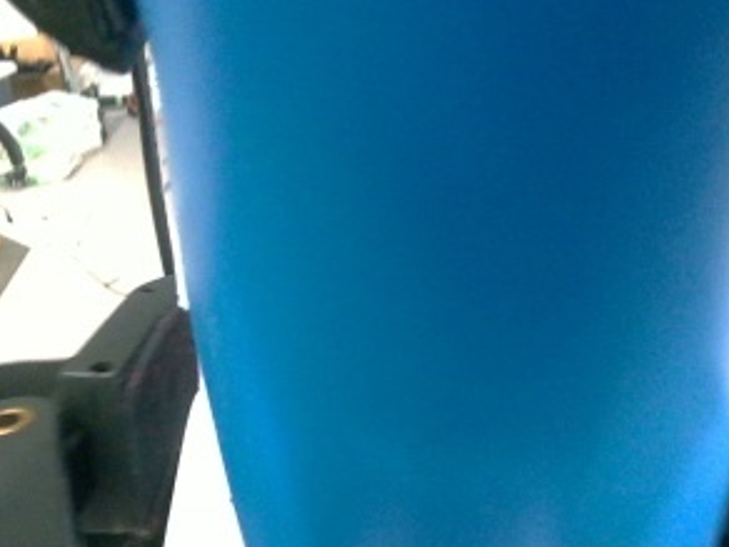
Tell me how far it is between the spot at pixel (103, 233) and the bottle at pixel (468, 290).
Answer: 2.56 meters
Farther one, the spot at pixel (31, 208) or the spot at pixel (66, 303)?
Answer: the spot at pixel (31, 208)
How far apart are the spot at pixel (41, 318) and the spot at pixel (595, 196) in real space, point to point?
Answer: 2.12 meters
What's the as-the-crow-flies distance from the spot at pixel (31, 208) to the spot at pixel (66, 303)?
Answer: 0.99 meters
